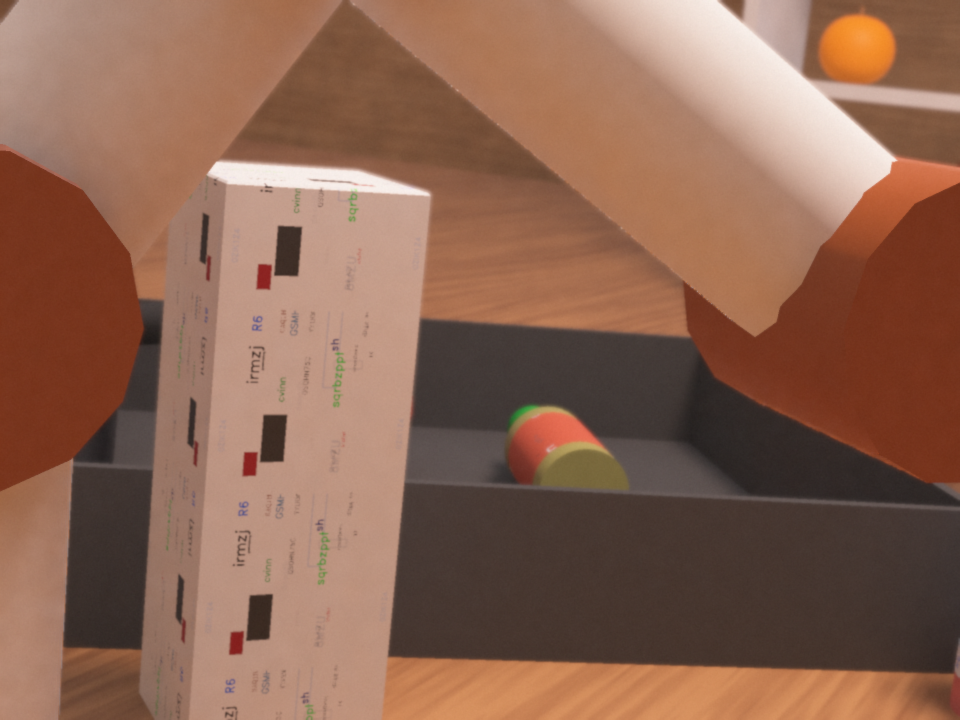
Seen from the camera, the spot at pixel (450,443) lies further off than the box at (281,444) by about 19 inches.
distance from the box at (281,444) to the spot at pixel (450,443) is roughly 19 inches
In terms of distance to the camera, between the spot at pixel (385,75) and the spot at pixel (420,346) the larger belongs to the spot at pixel (385,75).
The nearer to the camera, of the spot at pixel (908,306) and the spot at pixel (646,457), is the spot at pixel (908,306).
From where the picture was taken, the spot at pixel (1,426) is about 15 inches away.
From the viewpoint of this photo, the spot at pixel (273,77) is 16 inches away.
